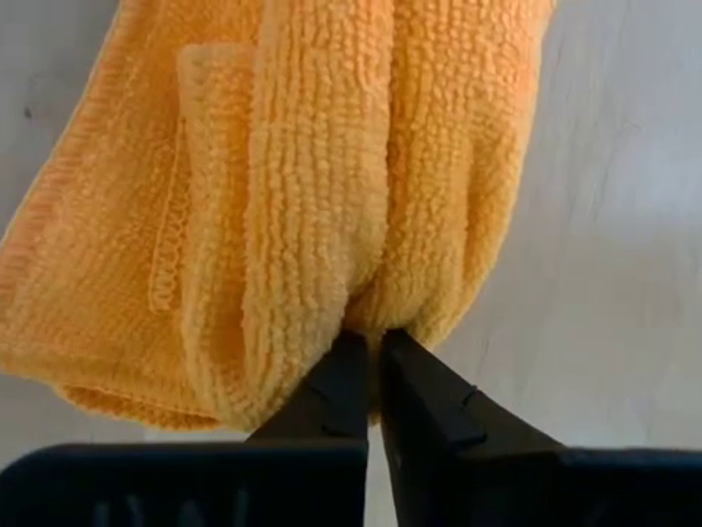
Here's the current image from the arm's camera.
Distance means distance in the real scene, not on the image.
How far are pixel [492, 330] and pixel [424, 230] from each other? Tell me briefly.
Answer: roughly 34 millimetres
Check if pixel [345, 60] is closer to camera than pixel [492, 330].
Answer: yes
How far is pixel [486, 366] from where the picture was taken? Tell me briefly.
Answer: Depth: 114 millimetres.
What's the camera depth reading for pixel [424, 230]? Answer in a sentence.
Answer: The depth is 96 millimetres.
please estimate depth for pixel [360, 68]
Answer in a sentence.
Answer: It's roughly 86 millimetres from the lens.
